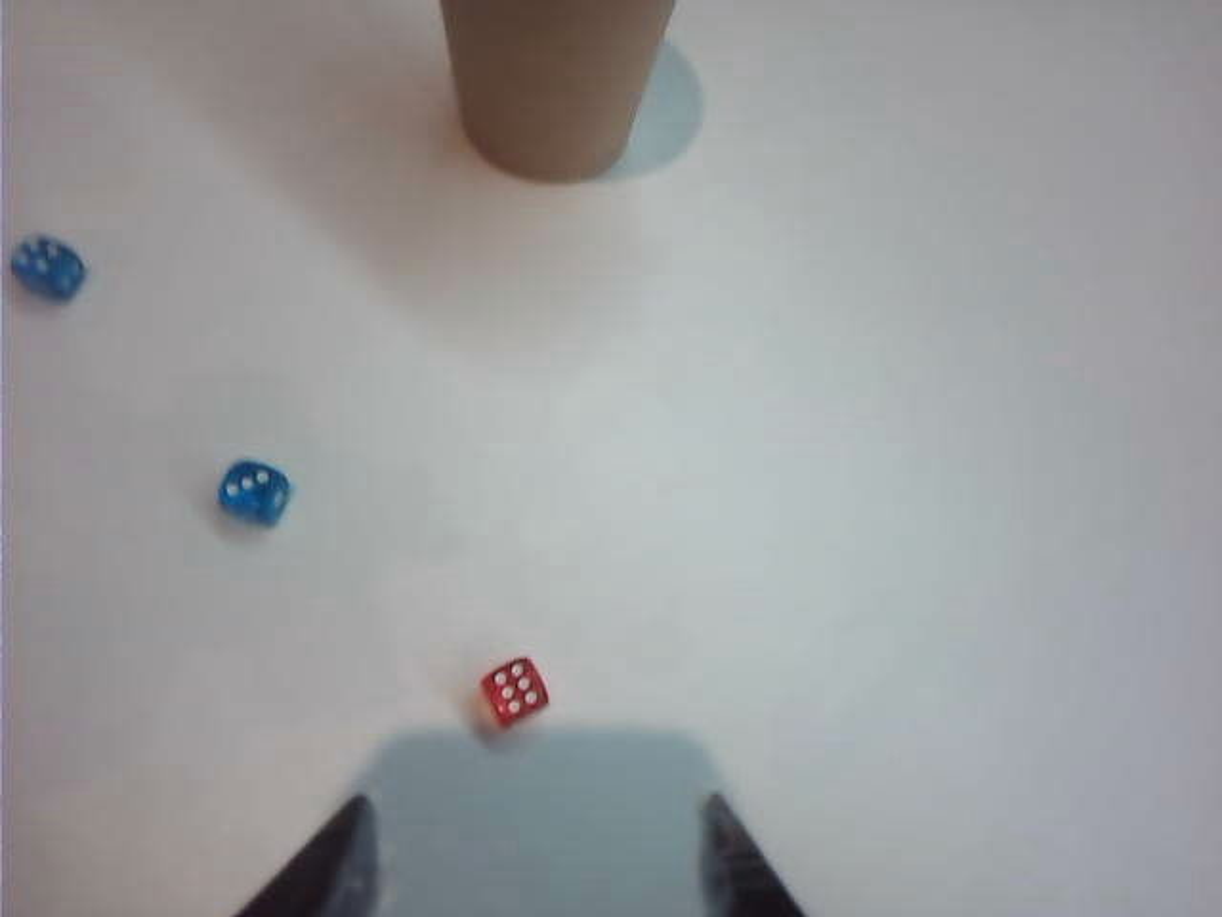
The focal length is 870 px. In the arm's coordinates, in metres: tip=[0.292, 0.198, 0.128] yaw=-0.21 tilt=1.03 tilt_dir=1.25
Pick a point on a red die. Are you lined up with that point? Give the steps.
Red die: pixel (510, 692)
Where the gripper would land if lowered straight down: (498, 844)
Error right in the image: about 0.000 m
Error up in the image: about 0.029 m
Image right, in the arm's axes = (cos(yaw), sin(yaw)) = (cos(-0.21), sin(-0.21)) = (0.978, -0.208)
Image up, in the arm's axes = (-sin(yaw), cos(yaw)) = (0.208, 0.978)
Move = error right * image right + error up * image up = 0.000 * (0.978, -0.208) + 0.029 * (0.208, 0.978) = (0.006, 0.028) m
Target = tip + move = (0.292, 0.198) + (0.006, 0.028) = (0.298, 0.226) m
Distance to move = sqrt(0.006^2 + 0.028^2) = 0.029 m
Lined up (within 0.02 m)? 0.029 >= 0.02, so no
